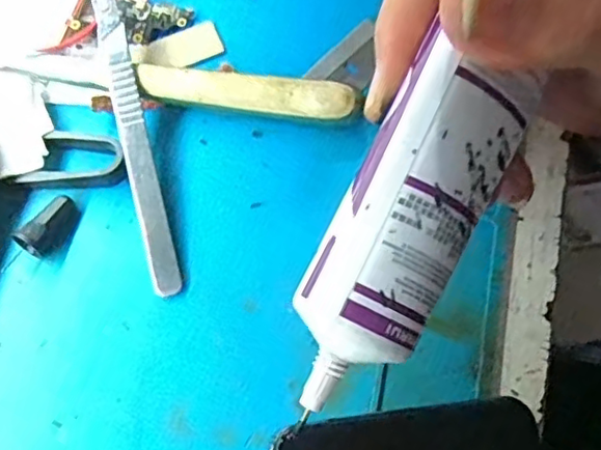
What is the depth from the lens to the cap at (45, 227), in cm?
20.9
